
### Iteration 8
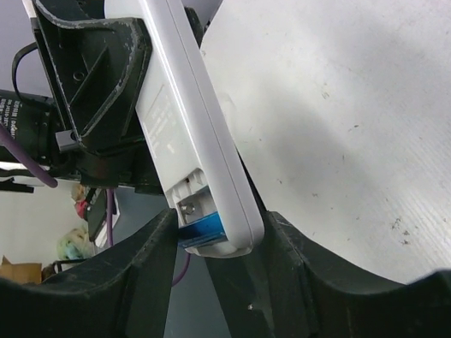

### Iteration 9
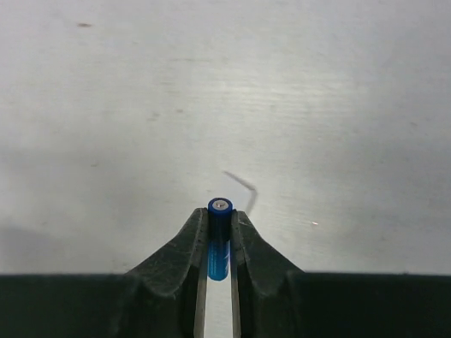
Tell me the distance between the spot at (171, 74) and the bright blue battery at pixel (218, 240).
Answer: ~190 mm
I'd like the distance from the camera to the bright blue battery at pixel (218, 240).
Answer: ~140 mm
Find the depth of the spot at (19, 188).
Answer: ~368 mm
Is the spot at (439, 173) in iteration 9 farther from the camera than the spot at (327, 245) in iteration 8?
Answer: no
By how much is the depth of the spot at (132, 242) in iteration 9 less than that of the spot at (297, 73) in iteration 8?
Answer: 68 mm
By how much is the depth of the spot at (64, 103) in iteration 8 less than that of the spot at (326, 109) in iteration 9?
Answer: 55 mm
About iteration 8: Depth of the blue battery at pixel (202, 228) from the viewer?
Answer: ~132 mm
